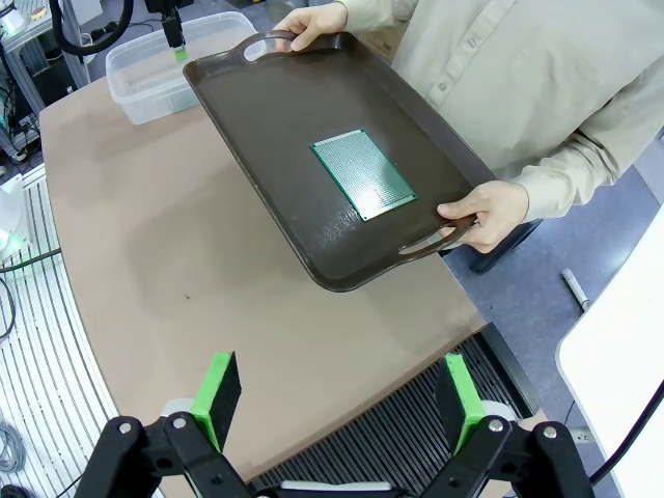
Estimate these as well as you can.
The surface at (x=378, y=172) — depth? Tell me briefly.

About 45.9cm.

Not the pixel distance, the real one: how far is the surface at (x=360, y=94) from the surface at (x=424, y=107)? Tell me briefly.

About 9.8cm apart.

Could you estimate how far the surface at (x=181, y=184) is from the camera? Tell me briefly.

The surface at (x=181, y=184) sits about 63.5cm away.

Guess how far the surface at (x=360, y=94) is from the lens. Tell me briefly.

Its depth is about 52.1cm.

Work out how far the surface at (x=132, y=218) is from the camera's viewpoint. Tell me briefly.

59.7cm.

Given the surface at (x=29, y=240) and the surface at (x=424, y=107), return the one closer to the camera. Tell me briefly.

The surface at (x=424, y=107) is the nearer one.

